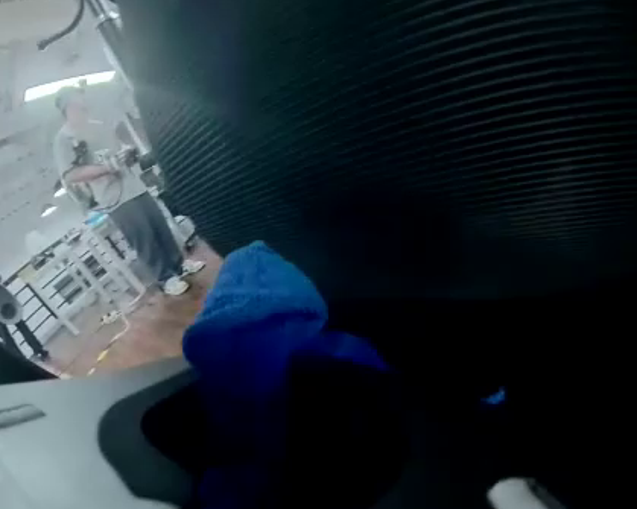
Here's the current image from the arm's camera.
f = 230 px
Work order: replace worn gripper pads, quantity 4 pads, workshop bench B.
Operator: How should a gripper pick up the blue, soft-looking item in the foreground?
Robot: Grip it gently around its middle and lift slowly so that it doesn't snag on anything nearby.
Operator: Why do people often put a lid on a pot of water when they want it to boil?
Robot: A lid traps heat and steam, so the water boils sooner.
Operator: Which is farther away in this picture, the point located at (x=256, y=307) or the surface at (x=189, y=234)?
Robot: the surface at (x=189, y=234)
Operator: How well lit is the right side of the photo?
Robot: Very dark, mostly black
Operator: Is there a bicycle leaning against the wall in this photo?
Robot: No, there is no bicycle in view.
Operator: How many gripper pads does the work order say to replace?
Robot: The work order says to replace 4 pads.
